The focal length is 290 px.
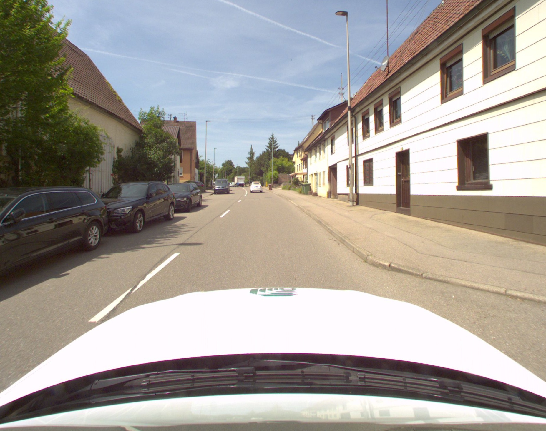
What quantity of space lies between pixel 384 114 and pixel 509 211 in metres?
6.78

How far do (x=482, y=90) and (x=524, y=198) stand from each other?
8.90 feet

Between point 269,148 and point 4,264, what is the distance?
228ft

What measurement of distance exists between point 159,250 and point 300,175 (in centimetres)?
4394

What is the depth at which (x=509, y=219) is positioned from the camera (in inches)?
242

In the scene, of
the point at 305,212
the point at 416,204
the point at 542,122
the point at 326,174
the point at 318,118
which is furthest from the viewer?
the point at 318,118

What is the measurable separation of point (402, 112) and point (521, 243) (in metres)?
6.10

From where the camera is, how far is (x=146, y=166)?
60.4ft

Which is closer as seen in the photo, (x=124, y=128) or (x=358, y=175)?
(x=358, y=175)

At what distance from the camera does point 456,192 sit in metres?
7.66

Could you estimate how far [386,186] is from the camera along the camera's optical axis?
11.6 metres

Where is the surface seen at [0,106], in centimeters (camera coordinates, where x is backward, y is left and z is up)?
(-582, 588, 231)

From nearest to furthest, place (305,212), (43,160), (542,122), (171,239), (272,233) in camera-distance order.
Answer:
1. (542,122)
2. (171,239)
3. (272,233)
4. (43,160)
5. (305,212)

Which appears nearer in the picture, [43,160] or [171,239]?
[171,239]

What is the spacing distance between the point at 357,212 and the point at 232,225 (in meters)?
5.10

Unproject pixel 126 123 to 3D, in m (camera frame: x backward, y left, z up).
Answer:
(-18.08, 9.68, 5.97)

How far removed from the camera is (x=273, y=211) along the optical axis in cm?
1448

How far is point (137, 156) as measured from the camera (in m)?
21.5

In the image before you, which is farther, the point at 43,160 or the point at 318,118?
the point at 318,118

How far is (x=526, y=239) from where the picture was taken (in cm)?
580

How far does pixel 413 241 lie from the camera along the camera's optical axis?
640cm

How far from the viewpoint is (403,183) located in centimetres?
1069

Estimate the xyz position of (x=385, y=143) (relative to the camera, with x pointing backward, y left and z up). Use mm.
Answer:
(-11633, -4639, 2965)
